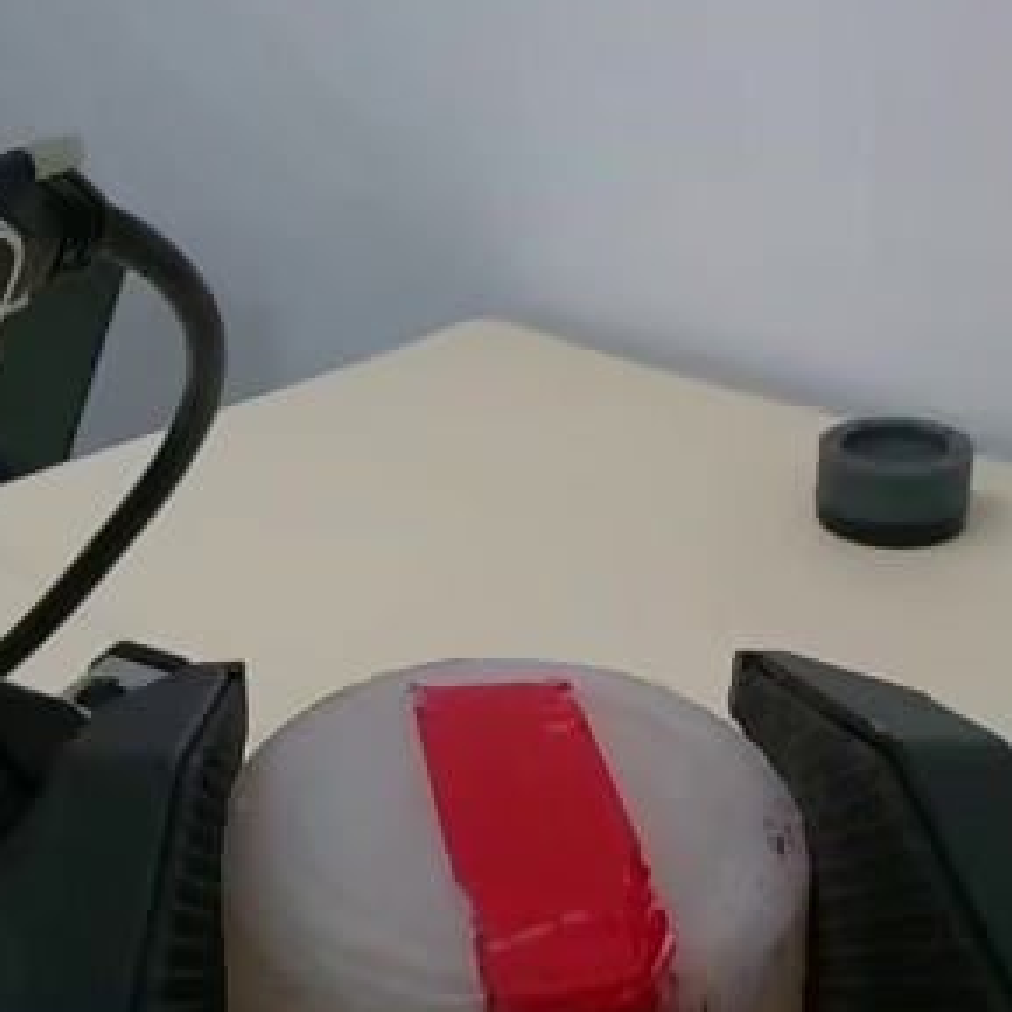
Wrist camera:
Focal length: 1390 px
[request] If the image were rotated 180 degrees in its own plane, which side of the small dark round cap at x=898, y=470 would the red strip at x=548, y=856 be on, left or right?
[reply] Right
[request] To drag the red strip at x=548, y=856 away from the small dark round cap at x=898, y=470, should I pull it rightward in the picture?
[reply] No
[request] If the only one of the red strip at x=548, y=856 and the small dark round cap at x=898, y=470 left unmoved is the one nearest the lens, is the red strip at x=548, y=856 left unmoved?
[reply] Yes
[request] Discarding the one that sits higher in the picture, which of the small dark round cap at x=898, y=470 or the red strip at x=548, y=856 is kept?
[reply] The red strip
